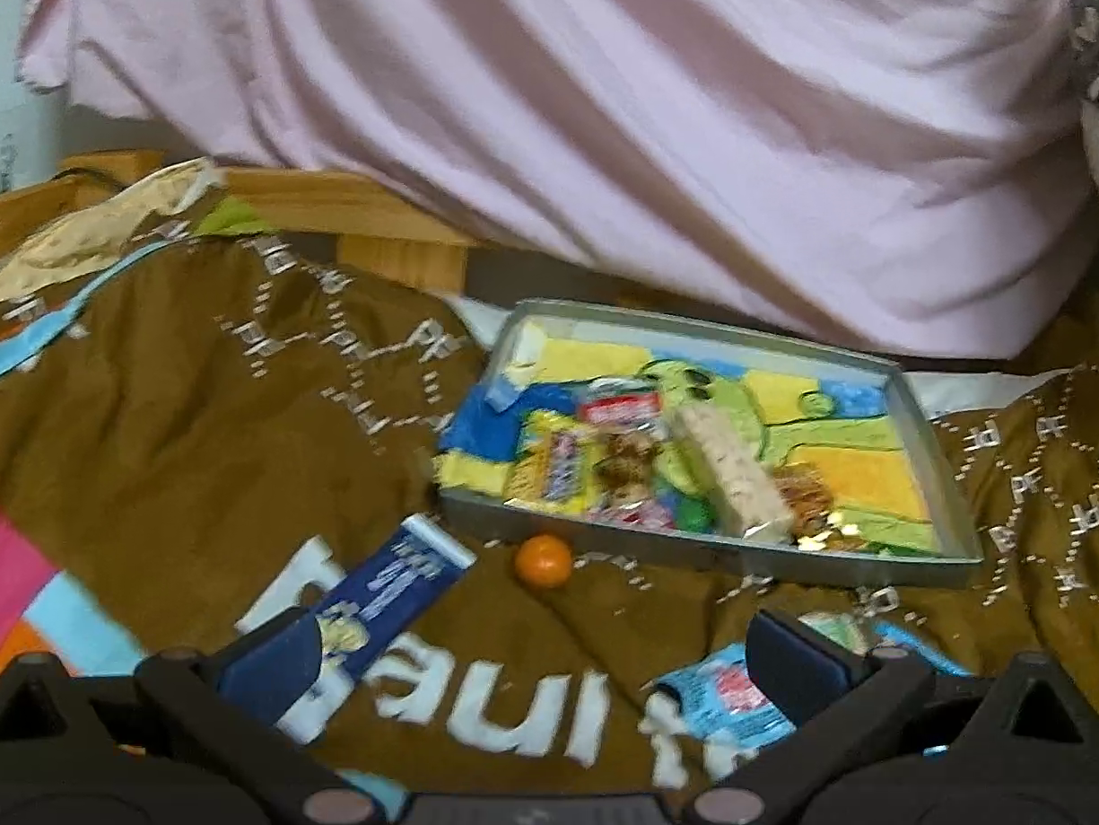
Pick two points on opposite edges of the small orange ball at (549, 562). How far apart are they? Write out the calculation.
True span ≈ 3.4 cm
Endpoints: (514, 562), (572, 562)
Apparent span = 572 − 514 = 58 px
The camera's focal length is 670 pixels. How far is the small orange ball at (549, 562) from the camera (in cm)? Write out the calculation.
Distance from the camera = focal length × true span ÷ apparent span = 670 × 3.4 ÷ 58 = 39.3 cm
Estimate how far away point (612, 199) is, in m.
0.54
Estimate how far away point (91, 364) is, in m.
0.30
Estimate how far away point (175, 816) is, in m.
0.05
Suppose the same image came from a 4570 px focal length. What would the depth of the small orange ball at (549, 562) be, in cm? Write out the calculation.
Distance from the camera = focal length × true span ÷ apparent span = 4570 × 3.4 ÷ 58 = 267.9 cm
